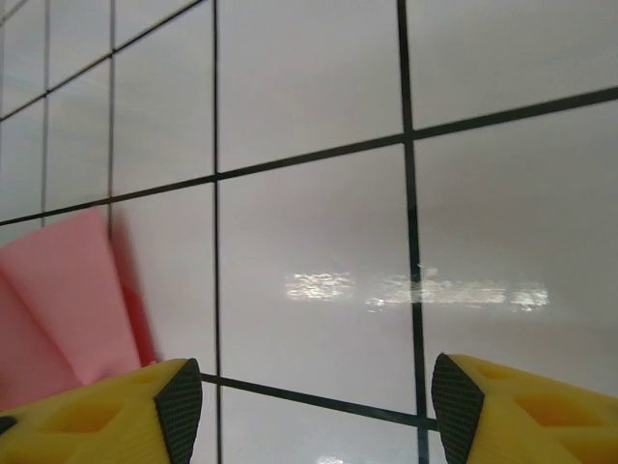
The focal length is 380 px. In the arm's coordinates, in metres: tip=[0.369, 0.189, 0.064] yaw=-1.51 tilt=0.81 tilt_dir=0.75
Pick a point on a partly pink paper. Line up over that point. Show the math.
Partly pink paper: pixel (61, 294)
Where the gripper would land: (398, 345)
Offset right in the picture ≈ -0.225 m
Offset up in the picture ≈ 0.020 m
Picture right, in the arm's axes = (cos(yaw), sin(yaw)) = (cos(-1.51), sin(-1.51)) = (0.061, -0.998)
Picture up, in the arm's axes = (-sin(yaw), cos(yaw)) = (0.998, 0.061)
Move = offset right × picture right + offset up × picture up = -0.225 × (0.061, -0.998) + 0.020 × (0.998, 0.061) = (0.006, 0.226) m
Goal = tip + move = (0.369, 0.189) + (0.006, 0.226) = (0.375, 0.415) m
Distance to move = √(0.006² + 0.226²) = 0.226 m
Lined up before the move (within 0.02 m)? 0.226 ≥ 0.02, so no
